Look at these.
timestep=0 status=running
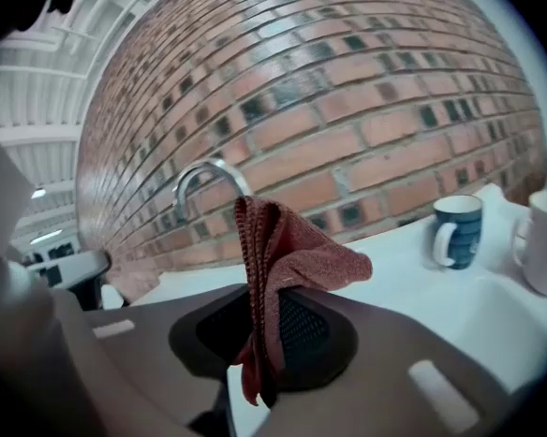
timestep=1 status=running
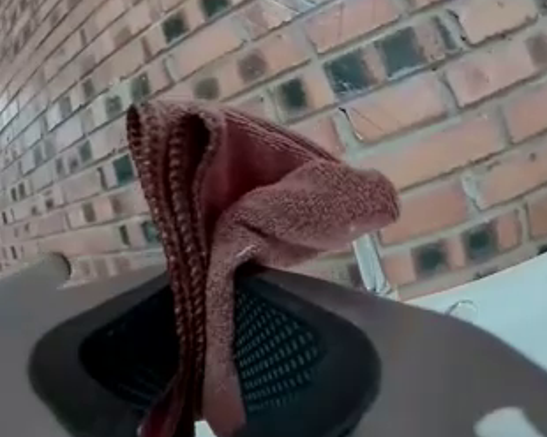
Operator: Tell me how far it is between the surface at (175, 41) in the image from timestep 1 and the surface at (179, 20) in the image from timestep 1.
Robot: 35 mm
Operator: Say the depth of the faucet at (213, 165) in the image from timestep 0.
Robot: 181 mm
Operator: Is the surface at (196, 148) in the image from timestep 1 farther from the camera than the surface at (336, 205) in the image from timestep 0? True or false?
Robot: false
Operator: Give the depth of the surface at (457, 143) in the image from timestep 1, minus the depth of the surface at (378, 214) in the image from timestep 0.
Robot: 65 mm
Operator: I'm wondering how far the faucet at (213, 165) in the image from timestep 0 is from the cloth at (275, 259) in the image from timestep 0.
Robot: 160 mm
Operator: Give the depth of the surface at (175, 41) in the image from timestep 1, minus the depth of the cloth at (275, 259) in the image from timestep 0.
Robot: 225 mm
